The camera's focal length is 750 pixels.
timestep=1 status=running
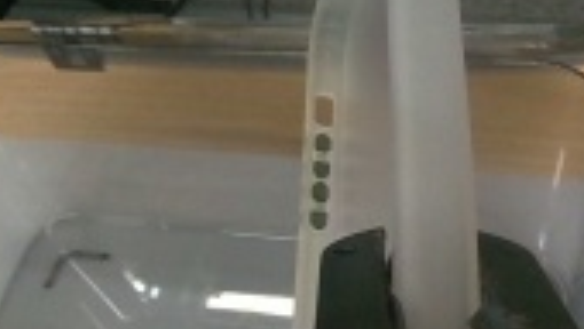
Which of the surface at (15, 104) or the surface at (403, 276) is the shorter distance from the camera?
the surface at (403, 276)
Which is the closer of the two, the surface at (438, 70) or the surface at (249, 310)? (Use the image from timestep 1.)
the surface at (438, 70)
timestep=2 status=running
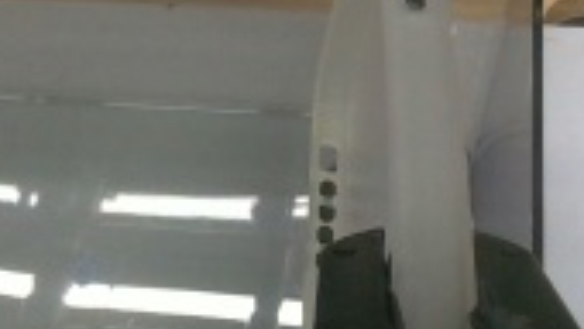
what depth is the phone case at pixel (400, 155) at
10.5cm
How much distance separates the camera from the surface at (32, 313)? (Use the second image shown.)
21.2cm
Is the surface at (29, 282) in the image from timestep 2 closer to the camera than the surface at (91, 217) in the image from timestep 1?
yes
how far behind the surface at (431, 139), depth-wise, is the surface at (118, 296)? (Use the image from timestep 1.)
20.0cm
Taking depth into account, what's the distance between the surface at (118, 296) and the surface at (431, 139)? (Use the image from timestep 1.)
22.6cm
